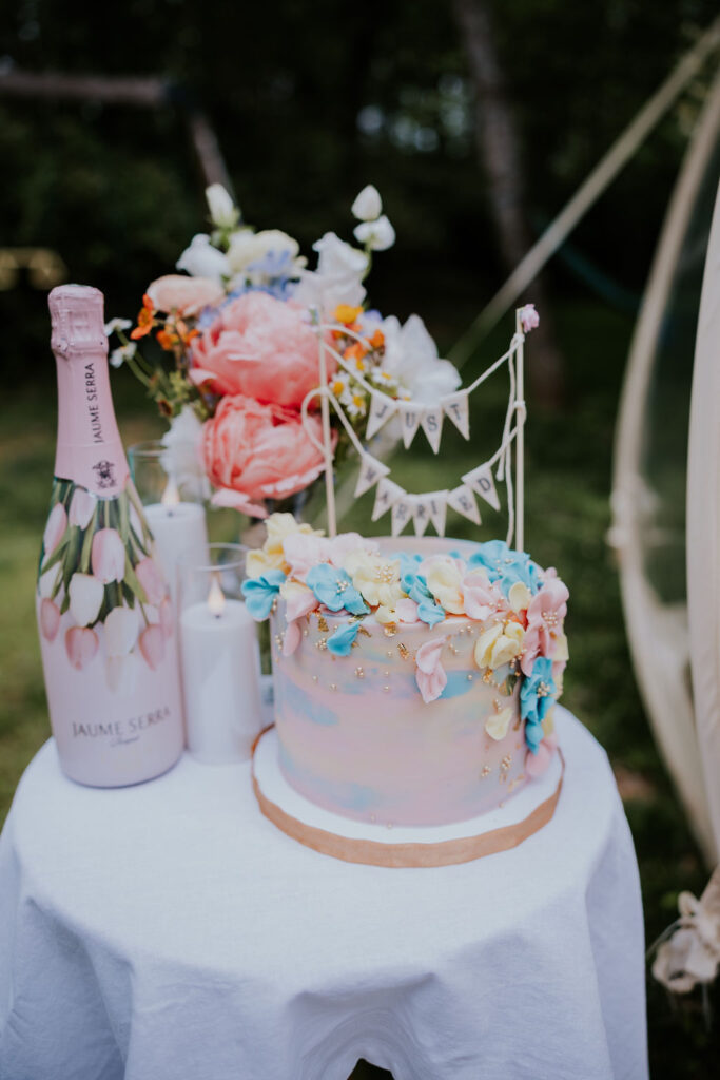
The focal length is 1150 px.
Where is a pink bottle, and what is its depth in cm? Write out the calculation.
Location: (101, 579)
Opposite edges: (72, 285), (123, 782)
Apparent size = sqrt((123 - 72)**2 + (782 - 285)**2) = 500 px
True size ~ 29.8 cm
Distance = focal length * true size / apparent size = 1150 * 29.8 / 500 = 68.5 cm
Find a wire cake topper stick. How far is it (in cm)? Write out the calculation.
Location: (459, 415)
Opposite edges: (304, 423), (524, 458)
Apparent size = sqrt((524 - 304)**2 + (458 - 423)**2) = 223 px
True size ~ 13.7 cm
Distance = focal length * true size / apparent size = 1150 * 13.7 / 223 = 70.7 cm
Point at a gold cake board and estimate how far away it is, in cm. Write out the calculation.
Location: (389, 847)
Opposite edges: (261, 810), (546, 823)
Apparent size = sqrt((546 - 261)**2 + (823 - 810)**2) = 285 px
True size ~ 16.5 cm
Distance = focal length * true size / apparent size = 1150 * 16.5 / 285 = 66.6 cm
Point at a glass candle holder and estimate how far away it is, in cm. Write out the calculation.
Location: (218, 656)
Opposite edges: (210, 545), (225, 762)
Apparent size = sqrt((225 - 210)**2 + (762 - 545)**2) = 218 px
True size ~ 13.9 cm
Distance = focal length * true size / apparent size = 1150 * 13.9 / 218 = 73.3 cm
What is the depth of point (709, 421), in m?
0.711
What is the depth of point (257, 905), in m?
0.633
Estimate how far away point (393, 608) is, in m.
0.628
